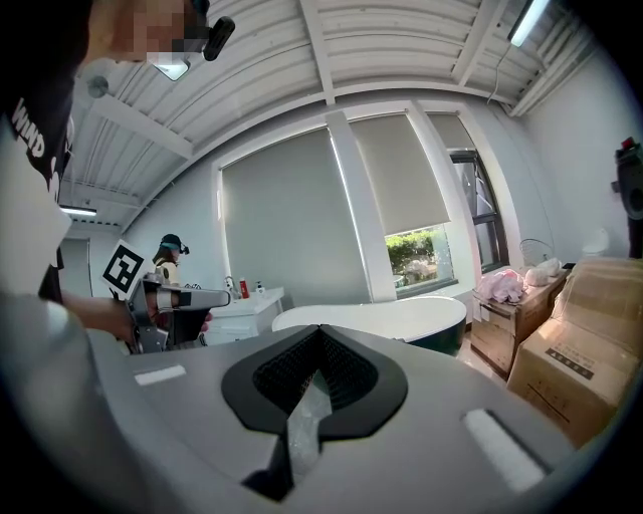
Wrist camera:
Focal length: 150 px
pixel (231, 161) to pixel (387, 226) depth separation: 0.3 meters.
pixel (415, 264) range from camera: 1.5 meters.
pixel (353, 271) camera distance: 1.4 meters.
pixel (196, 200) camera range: 1.7 meters.
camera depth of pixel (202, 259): 1.6 meters.
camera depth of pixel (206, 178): 1.6 meters.
